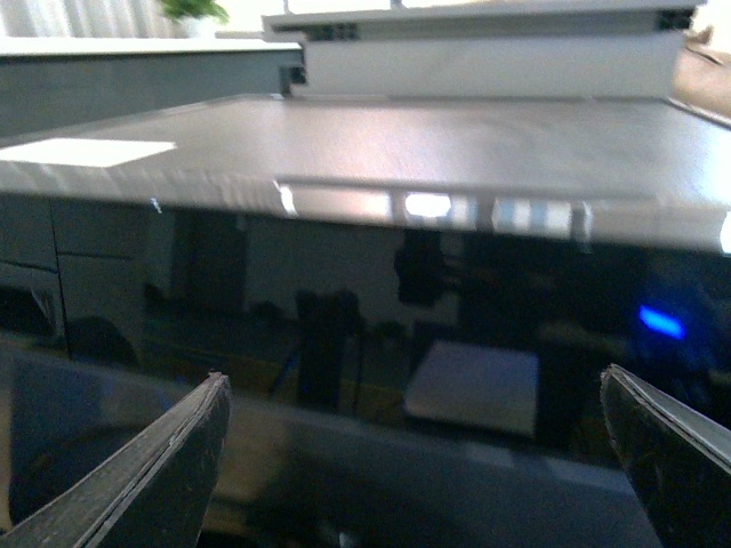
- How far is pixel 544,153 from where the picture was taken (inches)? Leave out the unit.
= 12.8
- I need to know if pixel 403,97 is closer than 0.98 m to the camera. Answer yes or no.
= yes
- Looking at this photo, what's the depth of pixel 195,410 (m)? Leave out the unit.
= 0.083
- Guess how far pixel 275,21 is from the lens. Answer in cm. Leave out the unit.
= 71.5
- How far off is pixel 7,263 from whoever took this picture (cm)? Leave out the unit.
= 27.9
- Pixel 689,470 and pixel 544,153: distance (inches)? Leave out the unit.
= 11.3
